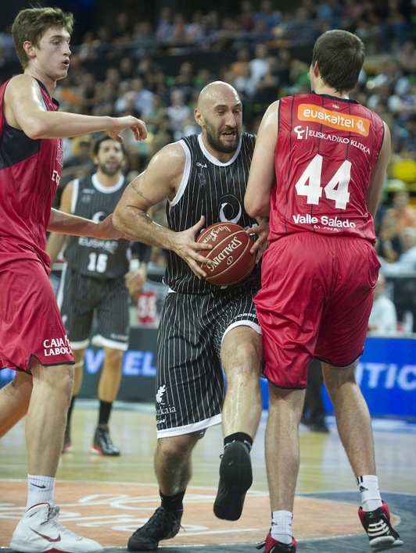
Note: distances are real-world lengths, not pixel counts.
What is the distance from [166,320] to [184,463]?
76 cm

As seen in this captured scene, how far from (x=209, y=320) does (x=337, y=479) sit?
4906 millimetres

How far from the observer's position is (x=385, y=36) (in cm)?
3653

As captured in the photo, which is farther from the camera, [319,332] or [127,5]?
[127,5]

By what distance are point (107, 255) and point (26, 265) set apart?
7369mm

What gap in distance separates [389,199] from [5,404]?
22.6 metres

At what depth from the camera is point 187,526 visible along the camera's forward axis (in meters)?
9.80

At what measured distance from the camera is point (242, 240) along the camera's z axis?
8.63 m

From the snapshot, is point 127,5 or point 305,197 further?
point 127,5

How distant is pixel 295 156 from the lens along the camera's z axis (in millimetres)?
8156

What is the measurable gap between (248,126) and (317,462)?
19833mm

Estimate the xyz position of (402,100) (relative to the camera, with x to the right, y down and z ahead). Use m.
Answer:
(3.46, -3.14, 32.44)

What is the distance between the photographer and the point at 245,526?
988 cm

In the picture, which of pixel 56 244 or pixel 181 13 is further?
pixel 181 13

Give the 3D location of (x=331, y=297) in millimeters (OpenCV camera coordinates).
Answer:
(551, 93, 8156)

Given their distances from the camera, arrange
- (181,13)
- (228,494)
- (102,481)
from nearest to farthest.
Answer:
(228,494)
(102,481)
(181,13)

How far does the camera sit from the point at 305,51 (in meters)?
36.5

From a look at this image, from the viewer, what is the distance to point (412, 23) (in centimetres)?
3731

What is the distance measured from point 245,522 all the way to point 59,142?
2493 mm

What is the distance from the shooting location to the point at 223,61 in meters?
39.4

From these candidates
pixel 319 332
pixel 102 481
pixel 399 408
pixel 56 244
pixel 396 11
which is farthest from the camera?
pixel 396 11

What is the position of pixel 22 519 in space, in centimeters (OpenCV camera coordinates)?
(-82, 108, 809)

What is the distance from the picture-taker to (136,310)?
23.9 meters
